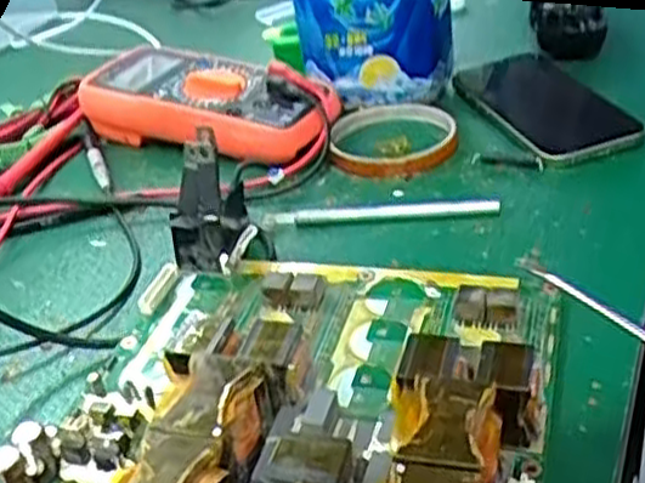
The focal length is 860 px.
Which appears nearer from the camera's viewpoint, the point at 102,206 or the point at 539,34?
the point at 102,206

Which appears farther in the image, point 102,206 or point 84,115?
point 84,115

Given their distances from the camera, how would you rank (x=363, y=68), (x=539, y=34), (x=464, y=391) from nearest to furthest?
1. (x=464, y=391)
2. (x=363, y=68)
3. (x=539, y=34)

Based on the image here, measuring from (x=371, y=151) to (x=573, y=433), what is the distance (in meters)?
0.264

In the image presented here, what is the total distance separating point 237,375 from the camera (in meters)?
0.324

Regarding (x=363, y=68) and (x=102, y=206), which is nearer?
(x=102, y=206)

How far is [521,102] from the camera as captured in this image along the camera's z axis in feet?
2.301

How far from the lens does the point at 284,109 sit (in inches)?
21.80

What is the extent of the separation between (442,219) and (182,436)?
0.713 ft

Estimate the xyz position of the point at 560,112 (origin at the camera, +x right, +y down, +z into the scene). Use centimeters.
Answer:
(17.8, -9.7, 63.6)

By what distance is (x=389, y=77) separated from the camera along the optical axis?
575 millimetres

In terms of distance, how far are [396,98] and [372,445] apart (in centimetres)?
32.5

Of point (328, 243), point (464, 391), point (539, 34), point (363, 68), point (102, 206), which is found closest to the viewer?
point (464, 391)

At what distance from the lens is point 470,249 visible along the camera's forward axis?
1.458ft

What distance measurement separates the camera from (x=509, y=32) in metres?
0.698

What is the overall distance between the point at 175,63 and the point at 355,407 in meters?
0.351

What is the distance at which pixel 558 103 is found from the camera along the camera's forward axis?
2.075ft

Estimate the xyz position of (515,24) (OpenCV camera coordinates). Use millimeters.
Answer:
(155, -174, 685)

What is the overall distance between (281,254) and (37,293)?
0.131 m

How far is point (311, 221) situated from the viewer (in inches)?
19.00

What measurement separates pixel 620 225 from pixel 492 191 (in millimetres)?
78

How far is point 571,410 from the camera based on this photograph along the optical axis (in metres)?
0.336

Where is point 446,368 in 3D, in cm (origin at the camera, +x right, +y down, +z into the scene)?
(4.6, 4.7, 31.9)
